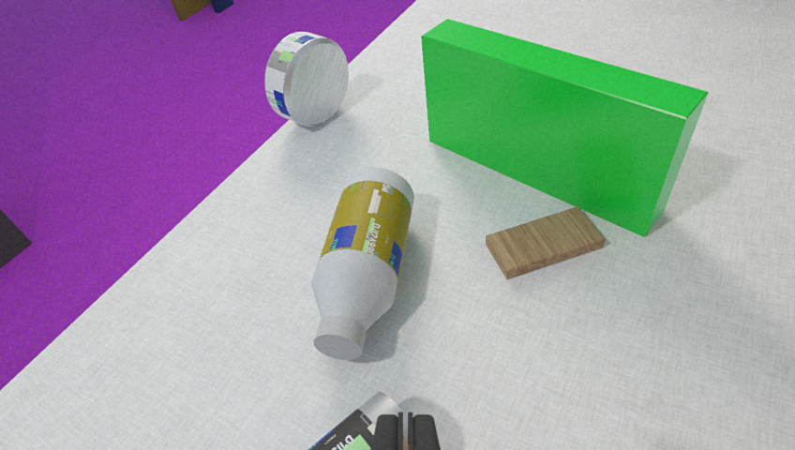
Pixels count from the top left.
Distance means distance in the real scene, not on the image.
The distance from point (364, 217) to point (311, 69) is 198 mm.
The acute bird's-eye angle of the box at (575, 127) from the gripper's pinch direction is 41°.
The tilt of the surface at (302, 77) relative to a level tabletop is 90°.
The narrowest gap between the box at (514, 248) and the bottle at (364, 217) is 57 mm.
